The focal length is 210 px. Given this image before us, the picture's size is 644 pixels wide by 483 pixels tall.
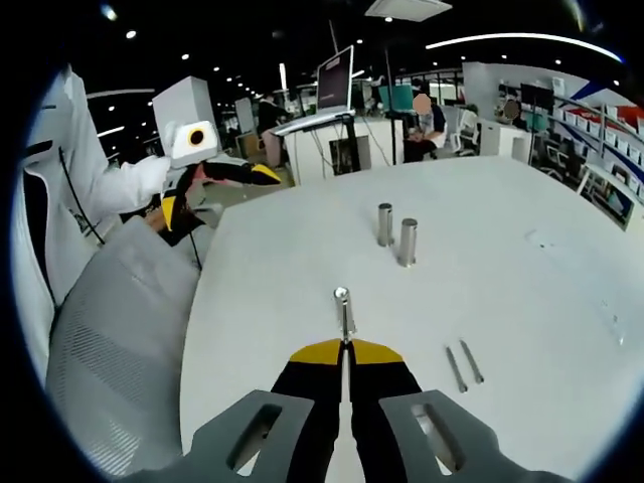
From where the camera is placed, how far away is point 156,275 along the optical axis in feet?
0.804

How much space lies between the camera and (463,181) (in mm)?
484

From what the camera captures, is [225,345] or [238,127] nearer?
[225,345]

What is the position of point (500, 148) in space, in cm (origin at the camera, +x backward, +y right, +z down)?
(-229.0, 253.7, -150.1)

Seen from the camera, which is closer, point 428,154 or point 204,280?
point 204,280

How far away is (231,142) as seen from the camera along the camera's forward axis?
14.067 ft

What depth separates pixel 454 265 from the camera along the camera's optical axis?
0.262 m

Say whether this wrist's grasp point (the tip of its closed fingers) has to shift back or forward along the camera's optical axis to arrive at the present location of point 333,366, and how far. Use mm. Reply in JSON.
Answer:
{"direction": "back", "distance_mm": 45}

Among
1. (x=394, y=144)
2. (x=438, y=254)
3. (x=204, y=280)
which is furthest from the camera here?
(x=394, y=144)

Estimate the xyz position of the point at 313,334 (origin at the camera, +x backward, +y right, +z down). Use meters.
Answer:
(-0.215, -0.024, 0.096)

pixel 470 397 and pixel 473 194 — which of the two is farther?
pixel 473 194

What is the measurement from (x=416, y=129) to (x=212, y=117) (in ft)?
15.294

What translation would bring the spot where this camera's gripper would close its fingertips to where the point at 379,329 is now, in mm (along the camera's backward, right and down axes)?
(-83, 42, 27)

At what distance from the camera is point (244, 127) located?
4.167 m

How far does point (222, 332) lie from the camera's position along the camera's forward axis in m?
0.224

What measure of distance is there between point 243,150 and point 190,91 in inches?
77.66

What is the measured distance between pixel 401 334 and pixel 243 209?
1.568 feet

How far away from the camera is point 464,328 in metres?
0.187

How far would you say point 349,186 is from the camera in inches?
20.63

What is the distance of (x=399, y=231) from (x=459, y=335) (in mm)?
199

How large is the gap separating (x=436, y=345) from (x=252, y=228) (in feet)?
1.284

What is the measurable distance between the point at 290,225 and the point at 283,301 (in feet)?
0.611

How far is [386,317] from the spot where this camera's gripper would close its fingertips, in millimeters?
108

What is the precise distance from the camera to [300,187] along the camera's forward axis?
0.567 m

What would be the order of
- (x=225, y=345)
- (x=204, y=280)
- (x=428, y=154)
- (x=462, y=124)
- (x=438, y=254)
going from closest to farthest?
(x=225, y=345) < (x=438, y=254) < (x=204, y=280) < (x=428, y=154) < (x=462, y=124)

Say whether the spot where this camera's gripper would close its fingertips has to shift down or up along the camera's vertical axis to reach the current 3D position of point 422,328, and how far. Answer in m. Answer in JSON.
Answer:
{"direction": "down", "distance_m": 0.026}

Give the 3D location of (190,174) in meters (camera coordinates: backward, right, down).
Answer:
(-0.253, -0.219, -0.107)
